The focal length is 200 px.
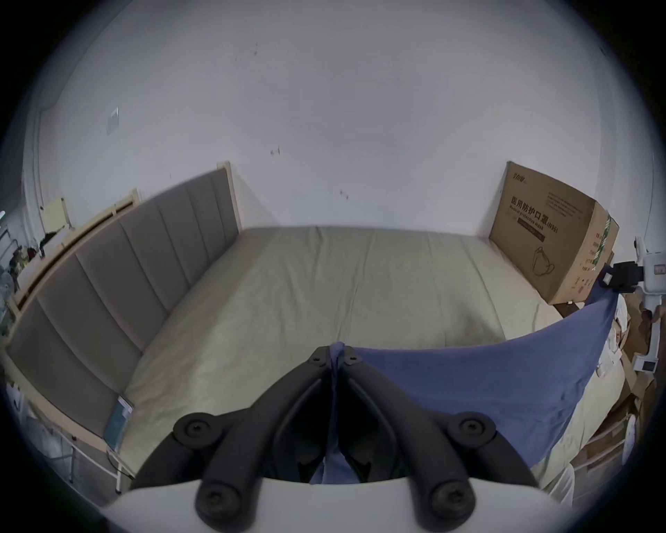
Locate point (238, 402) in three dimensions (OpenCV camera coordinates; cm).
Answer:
(-19.7, 28.1, 31.8)

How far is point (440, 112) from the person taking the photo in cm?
63.7

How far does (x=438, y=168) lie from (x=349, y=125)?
1.572 ft

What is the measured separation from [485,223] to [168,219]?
1.527 meters

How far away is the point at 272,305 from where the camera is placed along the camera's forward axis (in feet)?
1.822

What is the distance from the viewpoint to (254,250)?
82.1 cm

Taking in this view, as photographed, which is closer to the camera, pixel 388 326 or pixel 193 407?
pixel 193 407

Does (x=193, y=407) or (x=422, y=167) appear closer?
(x=193, y=407)

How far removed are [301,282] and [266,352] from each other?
266mm

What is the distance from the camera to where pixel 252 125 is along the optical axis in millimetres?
730

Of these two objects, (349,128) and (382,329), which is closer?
(382,329)

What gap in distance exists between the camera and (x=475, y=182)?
814 mm

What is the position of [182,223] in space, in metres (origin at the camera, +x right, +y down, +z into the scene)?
(-0.536, -0.156, 0.560)

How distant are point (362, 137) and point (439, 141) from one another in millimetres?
373

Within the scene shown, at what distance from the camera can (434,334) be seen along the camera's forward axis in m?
0.460

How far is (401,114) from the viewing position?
675 mm

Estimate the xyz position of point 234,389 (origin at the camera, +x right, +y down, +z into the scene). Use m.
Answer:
(-0.214, 0.266, 0.340)

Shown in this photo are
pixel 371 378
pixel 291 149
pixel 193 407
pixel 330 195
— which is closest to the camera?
pixel 371 378

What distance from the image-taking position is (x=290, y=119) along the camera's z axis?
28.42 inches

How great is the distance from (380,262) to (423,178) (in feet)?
1.655

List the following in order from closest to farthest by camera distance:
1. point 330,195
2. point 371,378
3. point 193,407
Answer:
point 371,378 < point 193,407 < point 330,195

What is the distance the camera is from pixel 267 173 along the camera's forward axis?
87.5 centimetres

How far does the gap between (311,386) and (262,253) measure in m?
0.782
